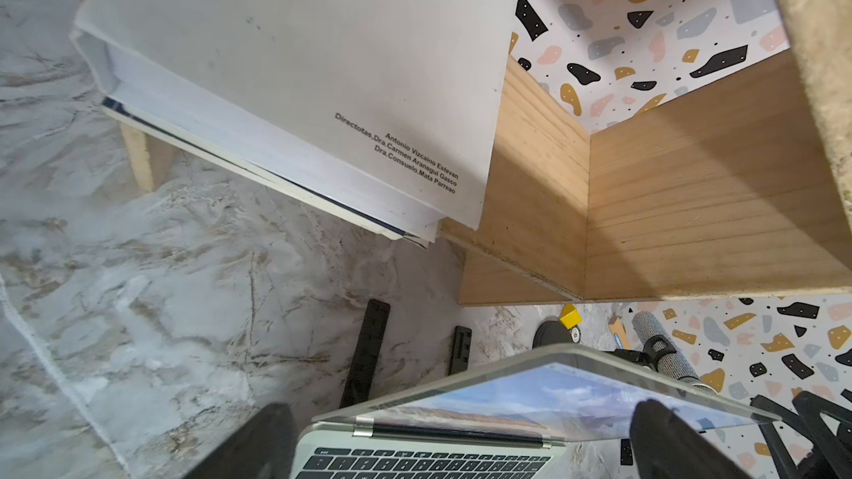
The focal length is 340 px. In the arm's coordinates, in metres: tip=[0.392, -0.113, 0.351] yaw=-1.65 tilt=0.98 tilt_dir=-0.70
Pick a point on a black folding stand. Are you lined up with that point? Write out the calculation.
Black folding stand: pixel (367, 347)
Where the gripper would land if lowered straight down: (246, 356)
Error right in the picture ≈ 0.123 m
Error up in the picture ≈ 0.004 m
Picture right, in the arm's axes = (cos(yaw), sin(yaw)) = (cos(-1.65), sin(-1.65)) = (-0.079, -0.997)
Picture up, in the arm's axes = (-sin(yaw), cos(yaw)) = (0.997, -0.079)
Move = error right × picture right + error up × picture up = 0.123 × (-0.079, -0.997) + 0.004 × (0.997, -0.079) = (-0.006, -0.123) m
Goal = tip + move = (0.392, -0.113) + (-0.006, -0.123) = (0.386, -0.236) m
Length of the move = √((-0.006)² + (-0.123)²) = 0.123 m
Lined up (within 0.02 m)? 0.123 ≥ 0.02, so no
